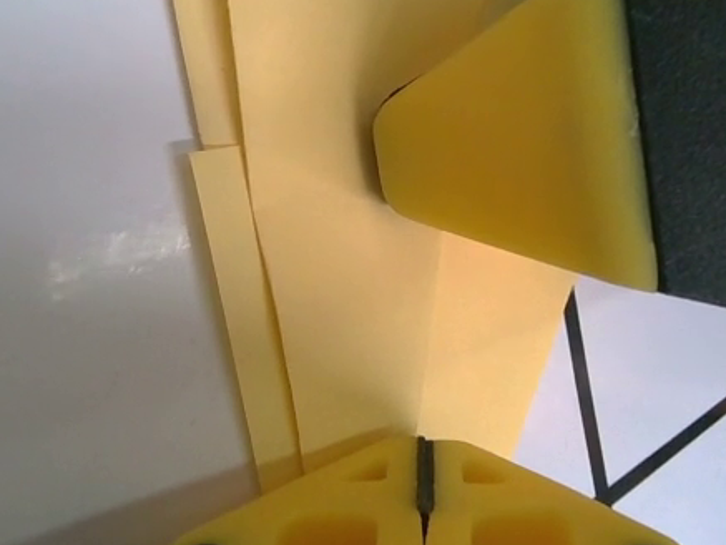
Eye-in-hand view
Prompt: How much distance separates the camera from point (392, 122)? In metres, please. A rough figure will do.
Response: 0.08 m

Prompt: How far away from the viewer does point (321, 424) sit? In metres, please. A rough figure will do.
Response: 0.09 m

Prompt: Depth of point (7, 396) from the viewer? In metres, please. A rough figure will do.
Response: 0.07 m

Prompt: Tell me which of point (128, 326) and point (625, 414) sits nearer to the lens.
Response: point (128, 326)

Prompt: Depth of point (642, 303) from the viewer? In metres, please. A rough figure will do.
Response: 0.13 m

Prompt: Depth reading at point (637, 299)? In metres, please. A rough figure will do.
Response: 0.13 m

